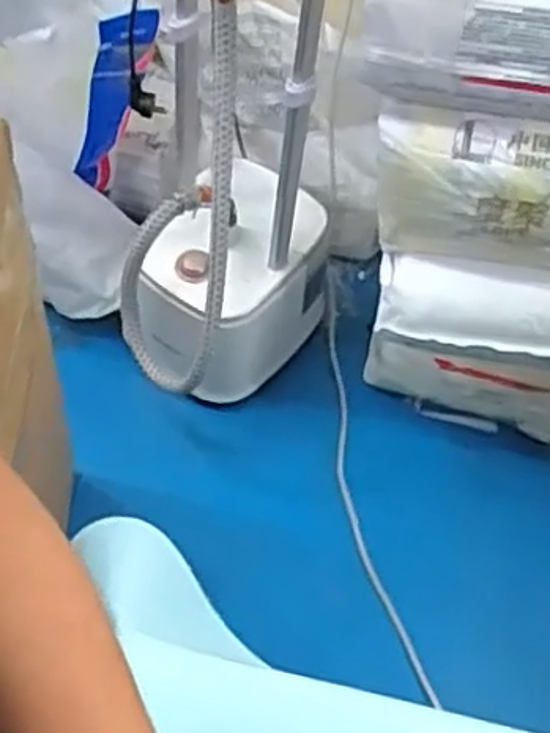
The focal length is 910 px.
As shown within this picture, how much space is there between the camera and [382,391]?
1.425m

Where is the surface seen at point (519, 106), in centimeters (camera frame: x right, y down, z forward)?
(25.8, -27.5, 94.8)

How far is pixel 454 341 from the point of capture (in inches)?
46.22

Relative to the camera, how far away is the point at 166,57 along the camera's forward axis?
139.6cm

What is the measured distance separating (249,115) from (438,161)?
0.436 meters

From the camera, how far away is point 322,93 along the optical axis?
1.391 meters

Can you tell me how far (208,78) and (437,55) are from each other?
518 mm

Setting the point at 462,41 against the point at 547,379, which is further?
the point at 547,379

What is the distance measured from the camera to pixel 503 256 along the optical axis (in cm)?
112.5

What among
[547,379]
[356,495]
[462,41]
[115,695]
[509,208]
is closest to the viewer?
[115,695]

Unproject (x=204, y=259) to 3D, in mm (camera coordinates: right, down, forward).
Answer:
(-97, -148, 1234)

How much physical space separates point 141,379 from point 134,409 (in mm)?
47

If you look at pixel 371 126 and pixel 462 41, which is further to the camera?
pixel 371 126

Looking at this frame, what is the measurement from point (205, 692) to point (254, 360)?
3.002 feet

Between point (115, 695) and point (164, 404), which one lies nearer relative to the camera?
point (115, 695)

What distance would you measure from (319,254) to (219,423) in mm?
335

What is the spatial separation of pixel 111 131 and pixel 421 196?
0.496 m

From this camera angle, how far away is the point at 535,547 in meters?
1.338

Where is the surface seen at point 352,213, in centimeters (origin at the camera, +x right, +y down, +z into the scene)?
(12.5, -25.1, 147.4)

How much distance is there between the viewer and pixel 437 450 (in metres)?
1.410

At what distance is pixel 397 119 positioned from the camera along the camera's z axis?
1.011 meters

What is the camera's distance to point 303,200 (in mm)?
1315

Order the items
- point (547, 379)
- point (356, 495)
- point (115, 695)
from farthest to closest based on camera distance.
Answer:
1. point (356, 495)
2. point (547, 379)
3. point (115, 695)
